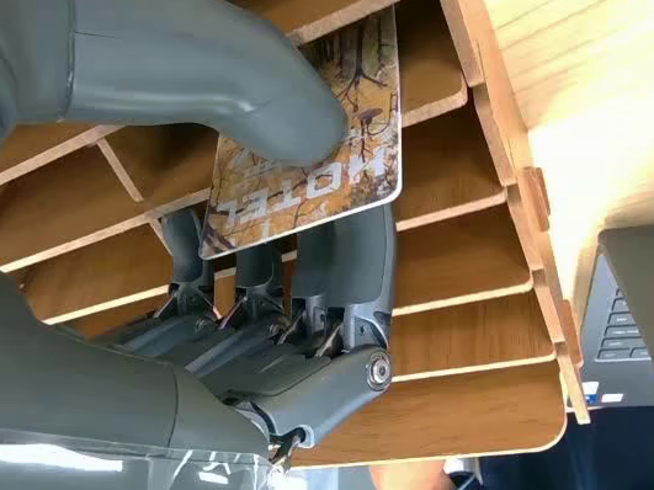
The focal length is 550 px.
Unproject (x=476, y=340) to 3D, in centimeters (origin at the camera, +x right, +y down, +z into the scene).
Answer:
(4.8, 3.1, 17.7)

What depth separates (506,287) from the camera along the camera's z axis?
149 millimetres

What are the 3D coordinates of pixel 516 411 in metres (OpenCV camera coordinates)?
(0.066, 0.058, 0.189)

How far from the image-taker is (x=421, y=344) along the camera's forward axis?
0.187m

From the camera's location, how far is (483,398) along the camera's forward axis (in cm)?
19.8

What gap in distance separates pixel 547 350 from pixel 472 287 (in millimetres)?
33

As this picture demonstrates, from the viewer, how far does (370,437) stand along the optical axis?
0.700 ft

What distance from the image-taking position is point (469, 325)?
18.2cm

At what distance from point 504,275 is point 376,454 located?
9.5 centimetres

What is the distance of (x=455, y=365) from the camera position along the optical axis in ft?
0.575

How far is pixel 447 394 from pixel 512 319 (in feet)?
0.156

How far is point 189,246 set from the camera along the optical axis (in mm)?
168

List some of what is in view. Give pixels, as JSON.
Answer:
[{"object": "hotel card", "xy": [356, 152]}]

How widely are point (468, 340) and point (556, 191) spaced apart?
18.0 centimetres

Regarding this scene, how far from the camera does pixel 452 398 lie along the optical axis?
0.670ft
